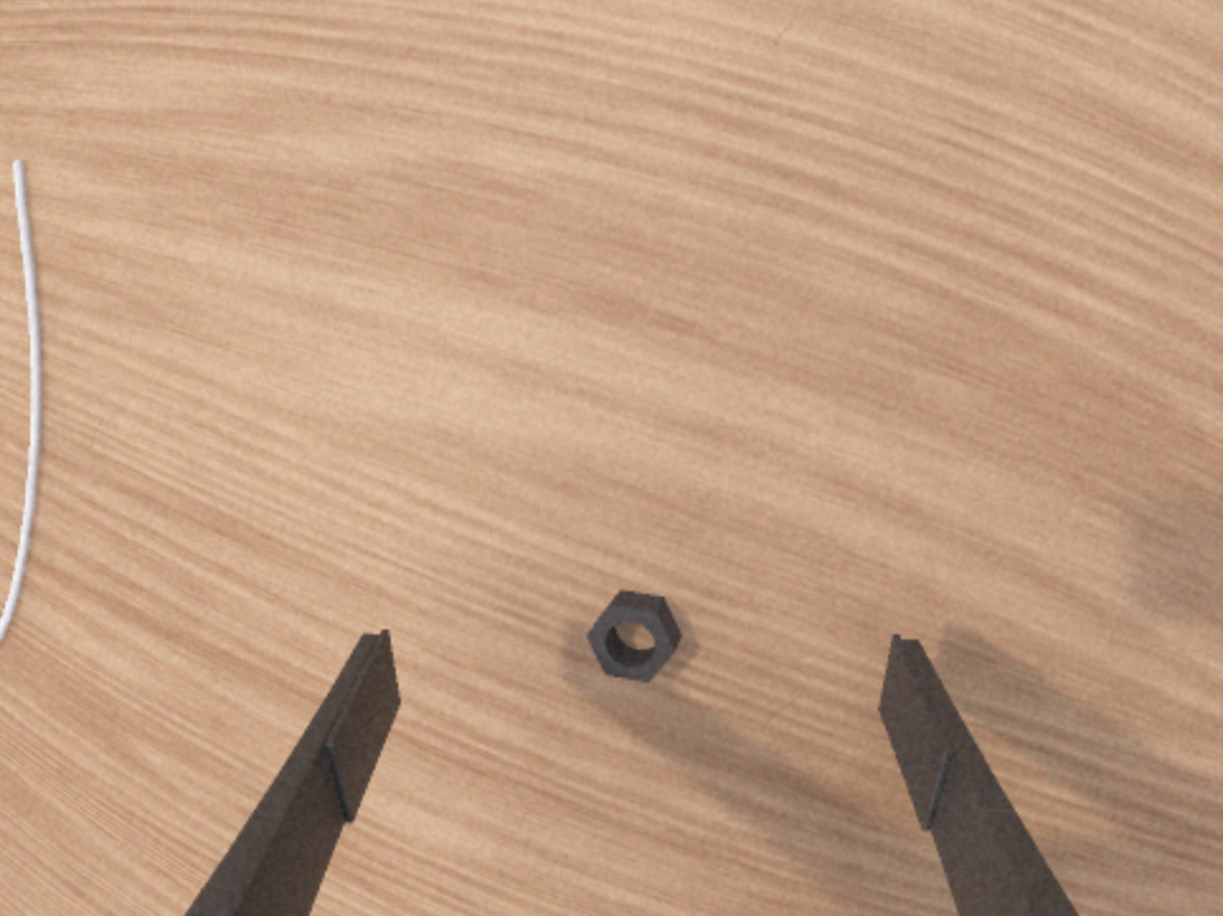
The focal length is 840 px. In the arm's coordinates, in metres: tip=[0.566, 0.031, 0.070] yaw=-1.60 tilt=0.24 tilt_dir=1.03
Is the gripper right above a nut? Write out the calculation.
Nut: at (627, 655)
Going straight down, the gripper lands at: (675, 597)
Error right in the image ≈ -0.010 m
Error up in the image ≈ -0.012 m
Image right, in the arm's axes = (cos(yaw), sin(yaw)) = (cos(-1.60), sin(-1.60)) = (-0.029, -1.000)
Image up, in the arm's axes = (-sin(yaw), cos(yaw)) = (1.000, -0.029)
Move = error right · image right + error up · image up = -0.010 · (-0.029, -1.000) + (-0.012) · (1.000, -0.029) = (-0.012, 0.010) m
Target = tip + move = (0.566, 0.031) + (-0.012, 0.010) = (0.554, 0.041) m
Distance to move = √((-0.012)² + 0.010²) = 0.016 m
Lined up (within 0.02 m)? 0.016 < 0.02, so yes
